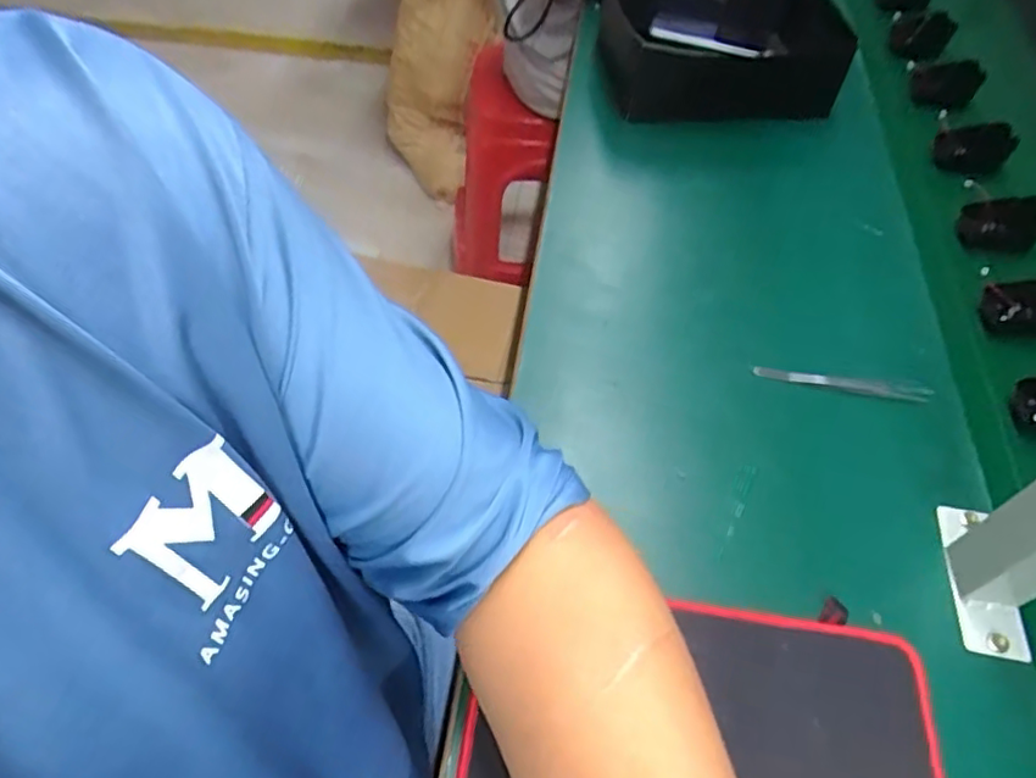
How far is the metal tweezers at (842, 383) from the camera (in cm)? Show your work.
Opposite edges: (752, 373), (931, 395)
Physical span across the line of sight: about 14.2 cm
Span in the image = sqrt((931 - 752)^2 + (395 - 373)^2) = 180 px
Focal length: about 690 px
Distance from the camera = focal length * physical span / span in the image = 690 * 14.2 / 180 = 54.4 cm
